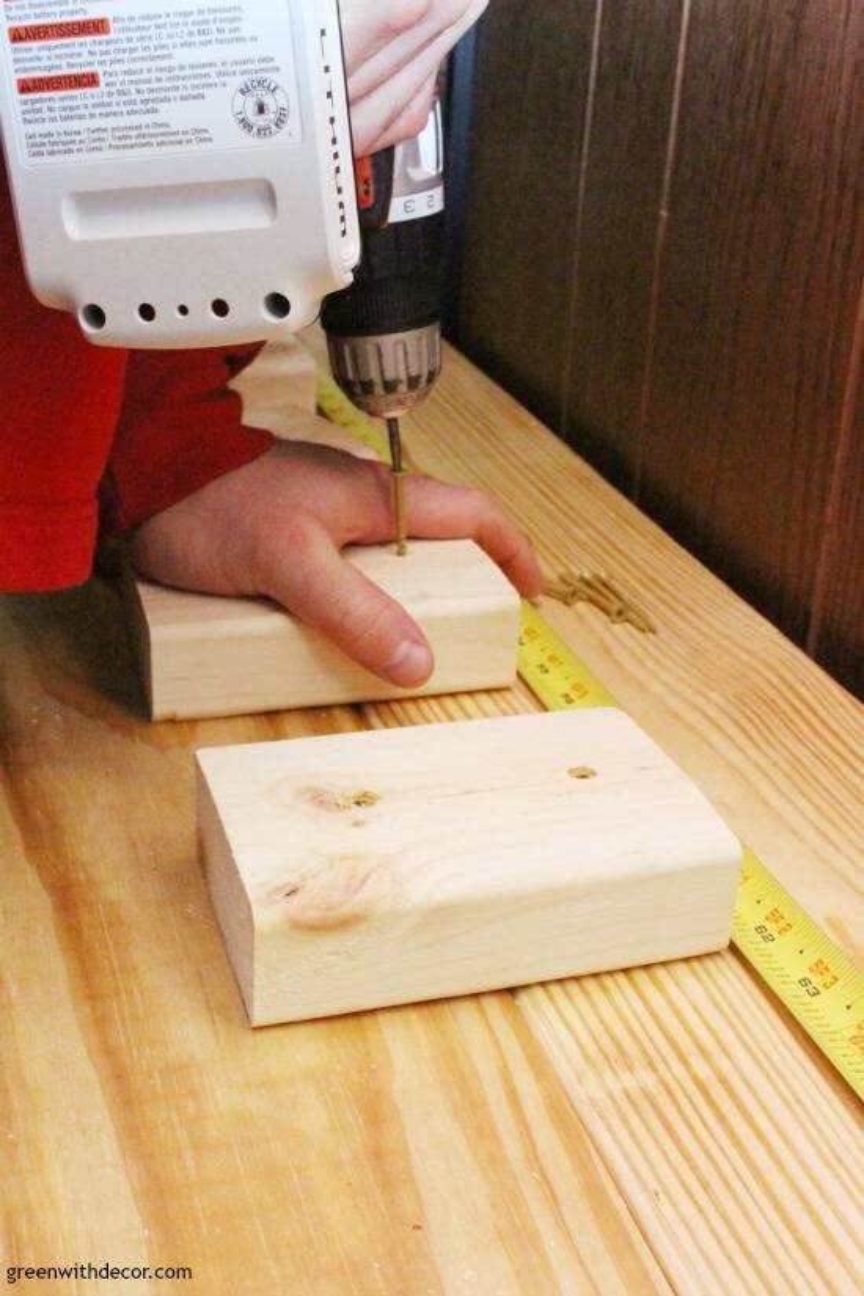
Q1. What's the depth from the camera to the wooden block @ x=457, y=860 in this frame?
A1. 57.9 cm.

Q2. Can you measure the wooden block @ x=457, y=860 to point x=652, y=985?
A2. 6.2 cm.

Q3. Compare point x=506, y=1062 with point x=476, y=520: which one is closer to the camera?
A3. Point x=506, y=1062.

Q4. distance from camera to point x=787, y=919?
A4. 60.7 cm.

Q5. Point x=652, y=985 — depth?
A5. 59.2 cm.

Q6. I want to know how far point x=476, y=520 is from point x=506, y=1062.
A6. 22.7 cm.

